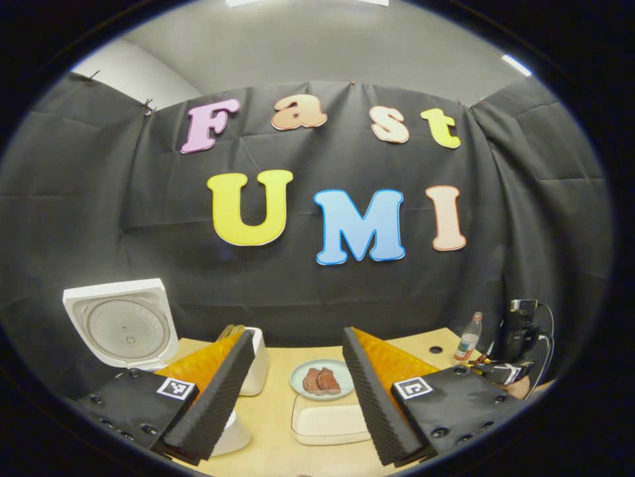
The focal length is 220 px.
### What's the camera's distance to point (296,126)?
835 millimeters

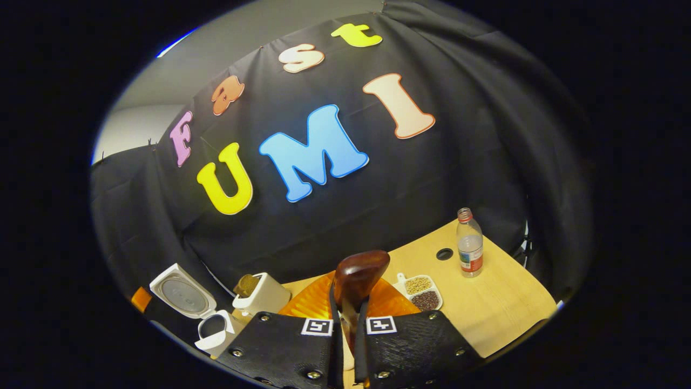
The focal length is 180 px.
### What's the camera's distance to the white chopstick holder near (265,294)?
447 millimeters

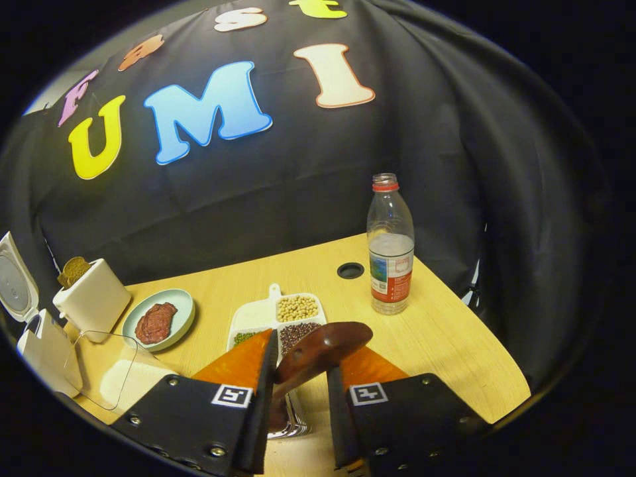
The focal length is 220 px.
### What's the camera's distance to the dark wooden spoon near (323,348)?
78 millimeters

